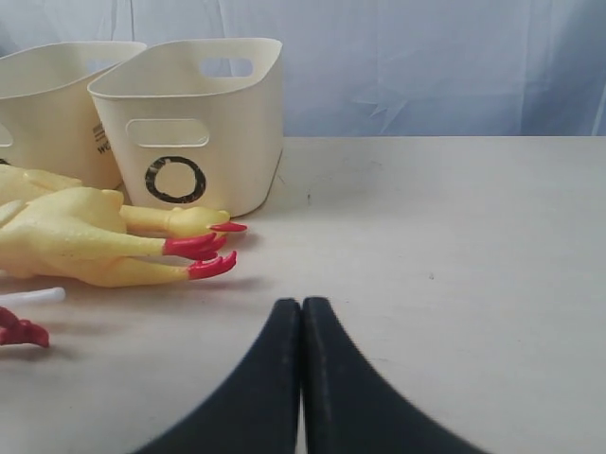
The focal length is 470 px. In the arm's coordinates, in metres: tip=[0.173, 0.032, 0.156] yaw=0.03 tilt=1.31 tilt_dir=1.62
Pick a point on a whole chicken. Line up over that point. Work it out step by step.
Whole chicken: pixel (77, 237)
Going straight down, the gripper lands: below the image
Gap right in the image: about -0.185 m
Gap up in the image: about 0.216 m
Image right, in the arm's axes = (cos(yaw), sin(yaw)) = (cos(0.03), sin(0.03)) = (1.000, 0.030)
Image up, in the arm's axes = (-sin(yaw), cos(yaw)) = (-0.030, 1.000)
Move = gap right * image right + gap up * image up = -0.185 * (1.000, 0.030) + 0.216 * (-0.030, 1.000) = (-0.191, 0.210) m
Target = tip + move = (0.173, 0.032) + (-0.191, 0.210) = (-0.018, 0.242) m
Distance to move = sqrt((-0.191)^2 + 0.210^2) = 0.284 m
Lined up before the move (within 0.02 m)? 0.284 >= 0.02, so no
